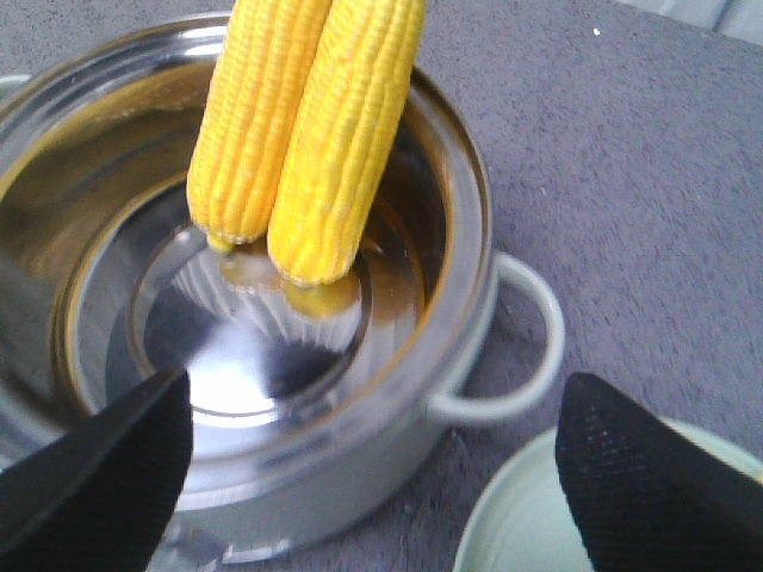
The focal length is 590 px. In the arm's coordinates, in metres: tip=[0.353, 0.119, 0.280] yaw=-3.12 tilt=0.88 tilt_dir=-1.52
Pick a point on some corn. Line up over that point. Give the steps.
Corn: pixel (359, 82)
Spot straight below the gripper: (388, 524)
Error right in the picture ~ -0.013 m
Error up in the picture ~ 0.160 m
Picture right, in the arm's axes = (cos(yaw), sin(yaw)) = (cos(-3.12), sin(-3.12)) = (-1.000, -0.022)
Picture up, in the arm's axes = (-sin(yaw), cos(yaw)) = (0.022, -1.000)
Move = error right * picture right + error up * picture up = -0.013 * (-1.000, -0.022) + 0.160 * (0.022, -1.000) = (0.017, -0.160) m
Target = tip + move = (0.353, 0.119) + (0.017, -0.160) = (0.370, -0.041) m
Distance to move = sqrt(0.017**2 + (-0.160)**2) = 0.161 m
Already lined up (within 0.02 m)? 0.161 >= 0.02, so no
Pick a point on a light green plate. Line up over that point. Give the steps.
Light green plate: pixel (520, 527)
Spot straight below the gripper: (388, 524)
Error right in the picture ~ 0.066 m
Error up in the picture ~ -0.001 m
Picture right, in the arm's axes = (cos(yaw), sin(yaw)) = (cos(-3.12), sin(-3.12)) = (-1.000, -0.022)
Picture up, in the arm's axes = (-sin(yaw), cos(yaw)) = (0.022, -1.000)
Move = error right * picture right + error up * picture up = 0.066 * (-1.000, -0.022) + (-0.001) * (0.022, -1.000) = (-0.066, 0.000) m
Target = tip + move = (0.353, 0.119) + (-0.066, 0.000) = (0.287, 0.119) m
Distance to move = sqrt((-0.066)**2 + 0.000**2) = 0.066 m
Already lined up (within 0.02 m)? 0.066 >= 0.02, so no
